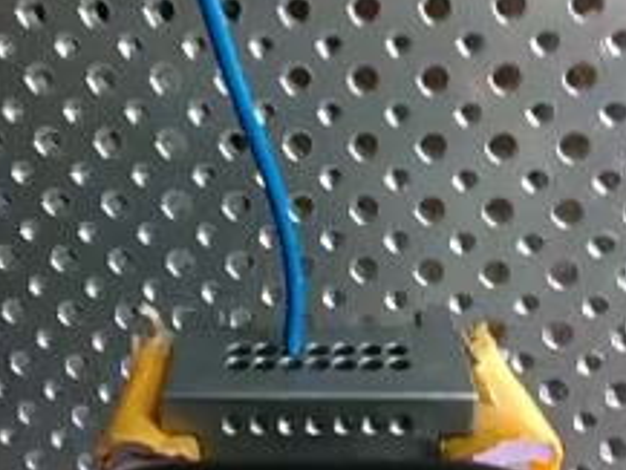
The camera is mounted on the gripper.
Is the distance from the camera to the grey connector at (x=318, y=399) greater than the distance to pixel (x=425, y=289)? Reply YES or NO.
NO
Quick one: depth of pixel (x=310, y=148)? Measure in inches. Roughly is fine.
Somewhere near 11 inches.
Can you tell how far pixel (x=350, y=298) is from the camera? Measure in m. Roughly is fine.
0.28 meters, roughly.
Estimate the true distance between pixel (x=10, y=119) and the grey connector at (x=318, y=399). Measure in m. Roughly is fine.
Close to 0.20 meters.
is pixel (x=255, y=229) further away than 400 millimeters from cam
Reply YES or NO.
NO
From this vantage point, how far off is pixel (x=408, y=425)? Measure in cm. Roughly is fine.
Its depth is about 11 centimeters.
